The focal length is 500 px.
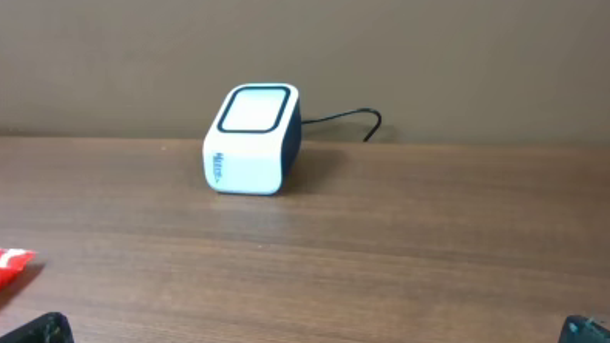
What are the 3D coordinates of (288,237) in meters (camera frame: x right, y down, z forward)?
(-0.015, 0.060, 0.464)

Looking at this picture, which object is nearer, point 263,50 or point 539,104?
point 539,104

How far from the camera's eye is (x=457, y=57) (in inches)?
22.42

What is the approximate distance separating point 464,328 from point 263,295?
0.494ft

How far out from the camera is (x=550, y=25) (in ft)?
1.728

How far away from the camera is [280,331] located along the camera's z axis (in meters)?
0.358

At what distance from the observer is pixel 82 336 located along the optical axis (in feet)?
1.230

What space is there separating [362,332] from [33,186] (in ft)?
1.548

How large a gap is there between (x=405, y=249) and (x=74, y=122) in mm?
570

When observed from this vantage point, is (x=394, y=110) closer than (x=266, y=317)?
No

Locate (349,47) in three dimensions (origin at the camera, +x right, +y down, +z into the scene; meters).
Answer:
(0.054, -0.150, 0.598)

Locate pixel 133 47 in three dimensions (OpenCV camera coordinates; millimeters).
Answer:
(-233, -169, 679)

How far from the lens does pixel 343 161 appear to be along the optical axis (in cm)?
59.4

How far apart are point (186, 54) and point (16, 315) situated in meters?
0.381

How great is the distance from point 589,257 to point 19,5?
0.759m

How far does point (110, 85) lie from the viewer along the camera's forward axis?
0.718 metres

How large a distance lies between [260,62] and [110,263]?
31.1 centimetres

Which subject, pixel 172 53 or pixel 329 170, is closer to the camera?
pixel 329 170

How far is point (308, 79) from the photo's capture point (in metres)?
0.632

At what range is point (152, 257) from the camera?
0.456 metres

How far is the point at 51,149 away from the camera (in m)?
0.731

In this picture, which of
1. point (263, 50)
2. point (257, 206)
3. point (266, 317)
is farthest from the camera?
point (263, 50)

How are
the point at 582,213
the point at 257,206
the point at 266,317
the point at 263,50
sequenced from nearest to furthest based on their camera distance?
the point at 266,317, the point at 582,213, the point at 257,206, the point at 263,50
